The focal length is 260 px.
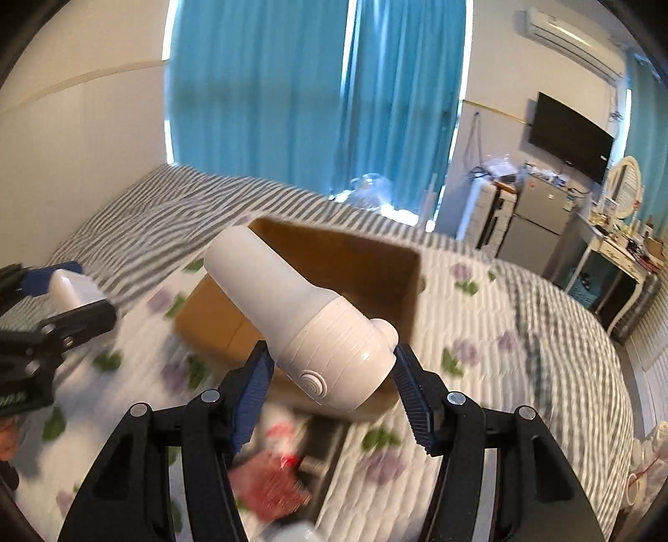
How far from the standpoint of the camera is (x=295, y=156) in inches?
61.44

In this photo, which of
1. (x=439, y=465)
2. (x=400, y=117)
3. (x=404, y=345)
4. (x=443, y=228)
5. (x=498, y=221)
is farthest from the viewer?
(x=443, y=228)

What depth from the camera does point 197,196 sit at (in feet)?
1.874

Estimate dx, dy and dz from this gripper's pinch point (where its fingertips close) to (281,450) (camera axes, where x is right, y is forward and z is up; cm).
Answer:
(-5.4, 8.7, -13.6)

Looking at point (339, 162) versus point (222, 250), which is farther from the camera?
point (339, 162)

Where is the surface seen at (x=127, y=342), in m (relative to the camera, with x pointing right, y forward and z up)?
(-0.260, 0.240, -0.079)

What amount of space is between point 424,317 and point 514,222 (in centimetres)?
148.5

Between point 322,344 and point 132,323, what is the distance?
311 millimetres

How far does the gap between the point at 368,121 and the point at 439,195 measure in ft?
2.847

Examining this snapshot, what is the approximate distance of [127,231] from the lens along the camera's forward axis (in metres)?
0.399

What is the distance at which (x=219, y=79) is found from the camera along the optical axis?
0.825 metres

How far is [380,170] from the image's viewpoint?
2.082m

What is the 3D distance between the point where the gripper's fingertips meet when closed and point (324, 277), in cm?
24.4

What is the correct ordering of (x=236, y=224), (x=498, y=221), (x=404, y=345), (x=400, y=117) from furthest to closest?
(x=400, y=117)
(x=498, y=221)
(x=236, y=224)
(x=404, y=345)

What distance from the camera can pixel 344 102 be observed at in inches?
69.46

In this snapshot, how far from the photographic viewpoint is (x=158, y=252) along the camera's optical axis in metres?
0.339

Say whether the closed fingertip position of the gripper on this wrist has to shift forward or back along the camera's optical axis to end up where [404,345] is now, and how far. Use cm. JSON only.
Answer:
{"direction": "back", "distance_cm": 1.9}

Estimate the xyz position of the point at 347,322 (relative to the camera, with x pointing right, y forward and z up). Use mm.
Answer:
(5, 96, -16)

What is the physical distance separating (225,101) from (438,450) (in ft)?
4.468

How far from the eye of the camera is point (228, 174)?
1182 mm

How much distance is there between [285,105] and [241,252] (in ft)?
5.045

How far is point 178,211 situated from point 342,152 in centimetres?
189.4

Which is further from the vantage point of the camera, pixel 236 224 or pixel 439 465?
pixel 236 224

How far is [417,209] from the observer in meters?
2.103

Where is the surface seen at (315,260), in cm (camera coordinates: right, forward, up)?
(-2.5, 35.1, 2.7)

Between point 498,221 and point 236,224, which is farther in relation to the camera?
point 498,221

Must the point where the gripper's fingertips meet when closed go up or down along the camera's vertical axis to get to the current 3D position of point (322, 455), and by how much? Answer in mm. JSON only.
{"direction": "down", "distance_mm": 147}
